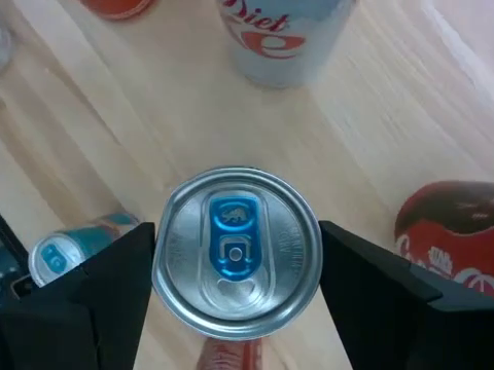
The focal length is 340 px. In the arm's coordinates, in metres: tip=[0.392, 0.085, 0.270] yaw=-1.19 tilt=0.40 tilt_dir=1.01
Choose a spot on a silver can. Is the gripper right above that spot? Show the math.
Silver can: pixel (235, 269)
Spot straight below the gripper: (245, 241)
Gap right in the image ≈ -0.002 m
Gap up in the image ≈ -0.007 m
Image right, in the arm's axes = (cos(yaw), sin(yaw)) = (cos(-1.19), sin(-1.19)) = (0.372, -0.928)
Image up, in the arm's axes = (-sin(yaw), cos(yaw)) = (0.928, 0.372)
Move = gap right × image right + gap up × image up = -0.002 × (0.372, -0.928) + (-0.007) × (0.928, 0.372) = (-0.007, -0.001) m
Target = tip + move = (0.392, 0.085) + (-0.007, -0.001) = (0.385, 0.084) m
Length of the move = √((-0.007)² + (-0.001)²) = 0.007 m
Lined up (within 0.02 m)? 0.007 < 0.02, so yes
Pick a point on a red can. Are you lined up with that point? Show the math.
Red can: pixel (469, 242)
Spot straight below the gripper: (245, 241)
Gap right in the image ≈ 0.086 m
Gap up in the image ≈ -0.006 m
Image right, in the arm's axes = (cos(yaw), sin(yaw)) = (cos(-1.19), sin(-1.19)) = (0.372, -0.928)
Image up, in the arm's axes = (-sin(yaw), cos(yaw)) = (0.928, 0.372)
Move = gap right × image right + gap up × image up = 0.086 × (0.372, -0.928) + (-0.006) × (0.928, 0.372) = (0.026, -0.082) m
Target = tip + move = (0.392, 0.085) + (0.026, -0.082) = (0.418, 0.003) m
Length of the move = √(0.026² + (-0.082)²) = 0.086 m
Lined up (within 0.02 m)? 0.086 ≥ 0.02, so no
